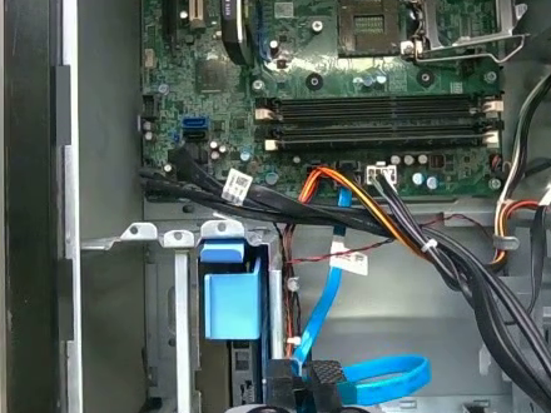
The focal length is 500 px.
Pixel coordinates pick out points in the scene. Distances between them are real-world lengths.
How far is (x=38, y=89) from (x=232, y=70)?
173 mm

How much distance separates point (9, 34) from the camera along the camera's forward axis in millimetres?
187

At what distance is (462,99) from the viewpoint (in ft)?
1.072

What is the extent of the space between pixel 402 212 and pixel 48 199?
7.32 inches

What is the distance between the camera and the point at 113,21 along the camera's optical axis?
28.5 cm

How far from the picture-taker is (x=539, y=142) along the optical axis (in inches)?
13.30

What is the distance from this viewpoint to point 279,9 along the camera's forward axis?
34.0 cm

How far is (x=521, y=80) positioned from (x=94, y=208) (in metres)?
0.290

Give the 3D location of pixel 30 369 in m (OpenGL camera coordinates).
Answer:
(-0.092, -0.062, -0.187)

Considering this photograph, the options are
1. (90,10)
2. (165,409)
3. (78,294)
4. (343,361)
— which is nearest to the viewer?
(78,294)

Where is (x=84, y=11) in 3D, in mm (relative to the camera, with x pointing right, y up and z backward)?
(-95, 97, -243)

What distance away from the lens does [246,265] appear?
0.209m

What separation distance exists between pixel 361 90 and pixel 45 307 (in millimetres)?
239

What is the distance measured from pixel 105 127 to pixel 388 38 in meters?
0.195

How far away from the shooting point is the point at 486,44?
0.320m

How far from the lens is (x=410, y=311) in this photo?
35.3 centimetres

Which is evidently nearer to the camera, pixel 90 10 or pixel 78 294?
pixel 78 294

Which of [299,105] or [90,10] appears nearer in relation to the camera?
[90,10]

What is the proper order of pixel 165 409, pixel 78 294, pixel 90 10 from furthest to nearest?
1. pixel 165 409
2. pixel 90 10
3. pixel 78 294

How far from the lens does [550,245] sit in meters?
0.272

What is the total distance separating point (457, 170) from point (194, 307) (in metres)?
0.210

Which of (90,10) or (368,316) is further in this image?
(368,316)

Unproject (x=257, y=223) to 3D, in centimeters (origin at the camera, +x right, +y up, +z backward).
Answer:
(-1.1, -1.0, -29.0)
